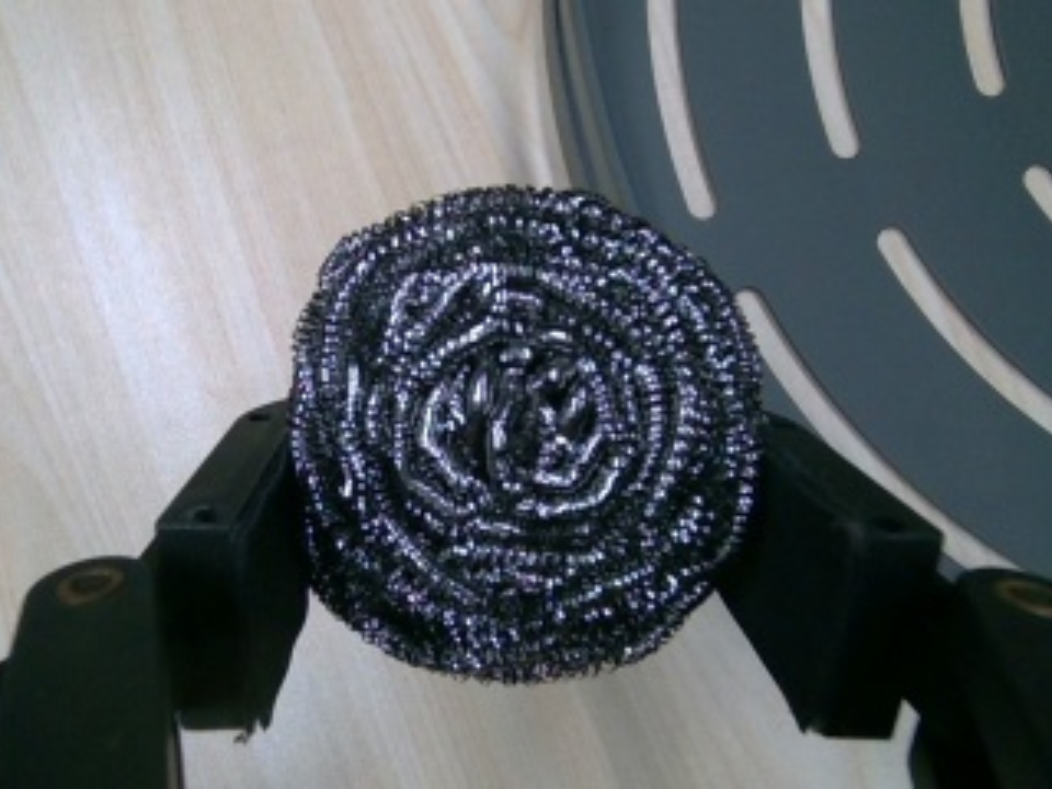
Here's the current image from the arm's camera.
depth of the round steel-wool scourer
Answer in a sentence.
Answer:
The scene depth at the round steel-wool scourer is 0.069 m.
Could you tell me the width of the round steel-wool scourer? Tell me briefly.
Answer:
The width of the round steel-wool scourer is 0.047 m.
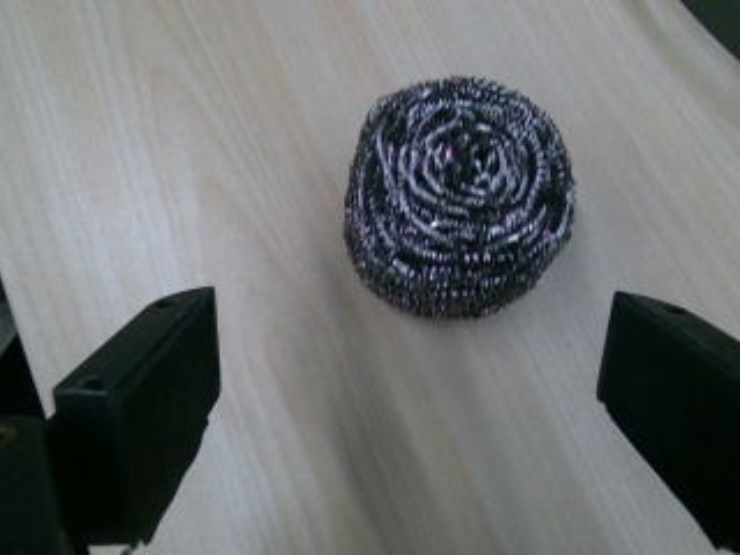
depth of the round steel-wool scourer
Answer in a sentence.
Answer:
The scene depth at the round steel-wool scourer is 0.115 m.
